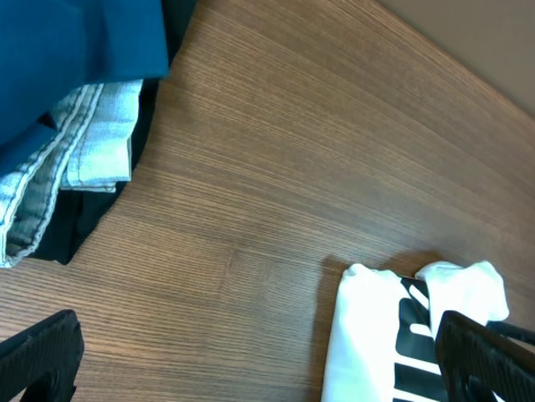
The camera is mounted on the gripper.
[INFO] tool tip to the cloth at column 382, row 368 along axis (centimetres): 15.0
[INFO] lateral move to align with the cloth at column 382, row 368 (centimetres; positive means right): +10.6
